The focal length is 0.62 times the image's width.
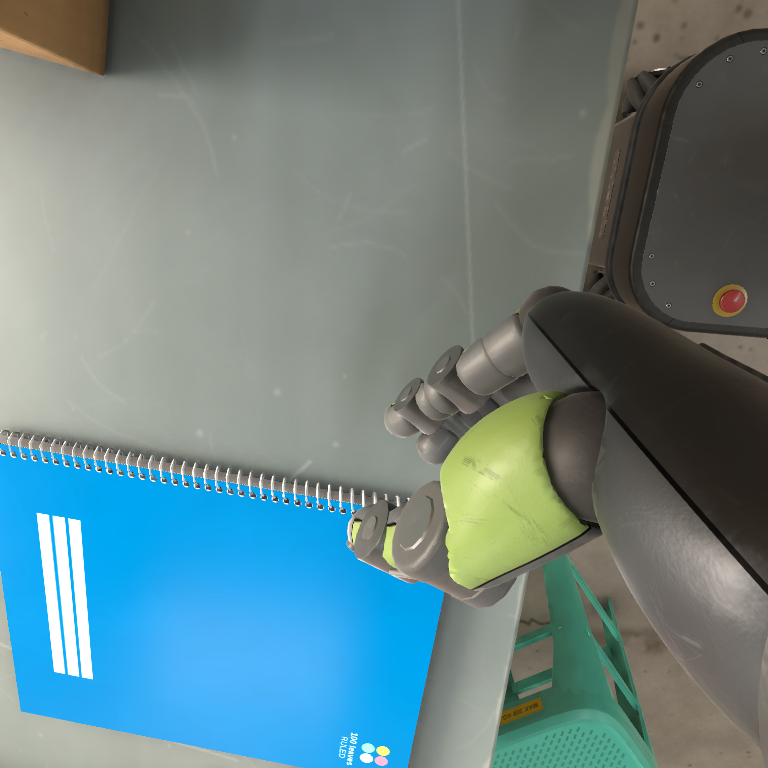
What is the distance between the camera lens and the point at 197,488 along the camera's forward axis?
27.4 cm

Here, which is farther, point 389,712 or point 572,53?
point 389,712

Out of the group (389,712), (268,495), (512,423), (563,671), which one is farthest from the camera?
(563,671)

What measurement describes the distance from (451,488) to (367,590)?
211mm

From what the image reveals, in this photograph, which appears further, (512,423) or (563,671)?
(563,671)

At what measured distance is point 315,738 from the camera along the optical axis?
325mm

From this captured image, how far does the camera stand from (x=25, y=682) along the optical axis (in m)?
0.336

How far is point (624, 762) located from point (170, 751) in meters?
0.700

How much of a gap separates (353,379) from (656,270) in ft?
2.073

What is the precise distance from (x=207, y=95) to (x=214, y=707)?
0.365m

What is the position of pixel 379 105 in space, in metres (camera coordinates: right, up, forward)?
(-0.002, 0.124, 0.216)

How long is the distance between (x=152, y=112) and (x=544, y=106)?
178 mm

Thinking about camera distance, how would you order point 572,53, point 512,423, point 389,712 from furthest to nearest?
point 389,712 → point 572,53 → point 512,423

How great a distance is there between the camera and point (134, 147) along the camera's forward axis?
231 mm

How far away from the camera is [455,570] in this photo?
103 millimetres

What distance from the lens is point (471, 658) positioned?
11.99 inches

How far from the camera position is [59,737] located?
365mm

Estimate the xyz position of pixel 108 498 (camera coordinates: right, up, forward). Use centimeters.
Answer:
(-16.0, -6.6, 28.2)

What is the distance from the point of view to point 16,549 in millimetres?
300

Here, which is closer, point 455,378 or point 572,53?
point 455,378

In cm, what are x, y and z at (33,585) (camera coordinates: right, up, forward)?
(-22.2, -12.8, 30.8)

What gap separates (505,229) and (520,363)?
0.108m

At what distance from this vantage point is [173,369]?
26.4 cm
